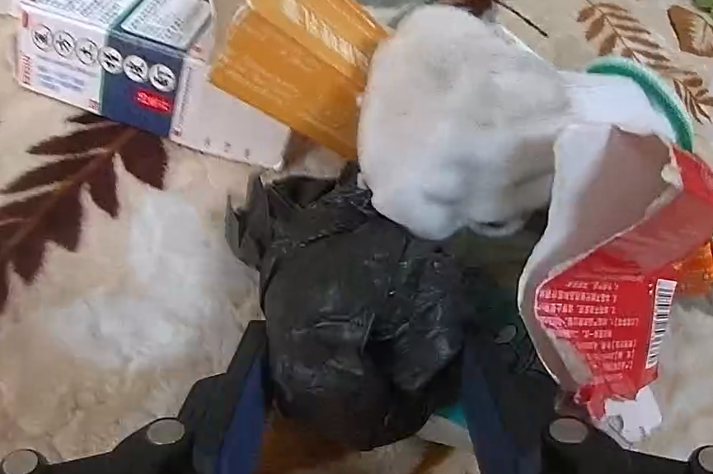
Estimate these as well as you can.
Work out the camera-relative left/right, up/down and forward/back move that takes the orange box near (297, 47) to the spot where the black plastic bag near (362, 303) is.
Right by 0.017 m, down by 0.061 m, back by 0.023 m
Quick one: the black plastic bag near (362, 303) narrower than 0.022 m? Yes or no?
No
